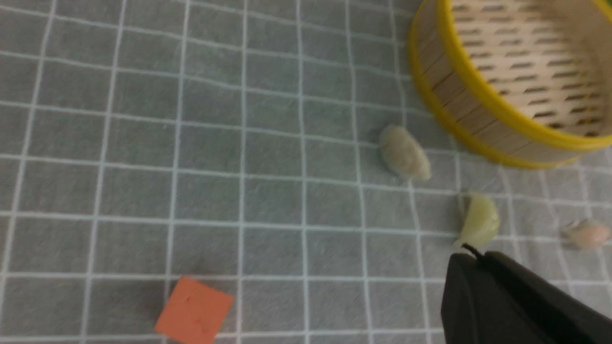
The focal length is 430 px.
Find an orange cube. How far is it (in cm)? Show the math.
Position in the image: (194, 313)
Endpoints: (168, 301), (220, 326)
Apparent size = √((220 - 168)² + (326 - 301)²) = 58 px
Actual size ≈ 3.5 cm
Distance from the camera = focal length × actual size / apparent size = 430 × 3.5 / 58 = 25.9 cm
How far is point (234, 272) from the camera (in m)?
0.308
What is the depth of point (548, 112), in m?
0.420
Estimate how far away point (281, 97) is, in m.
0.365
